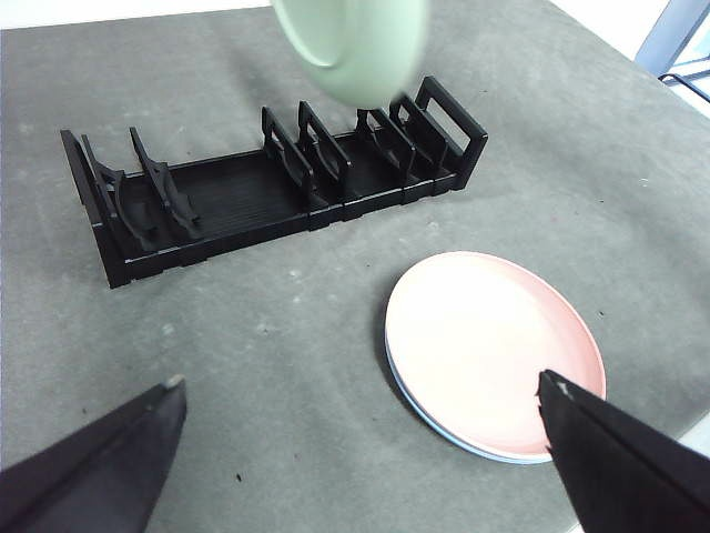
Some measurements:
In which lateral direction, left or right, does the rack @ column 267, row 184 sit relative to the gripper?
left

Given the gripper's current pointing direction, how far ahead of the fingertips is the rack @ column 267, row 184 in cm? Round it.
43 centimeters

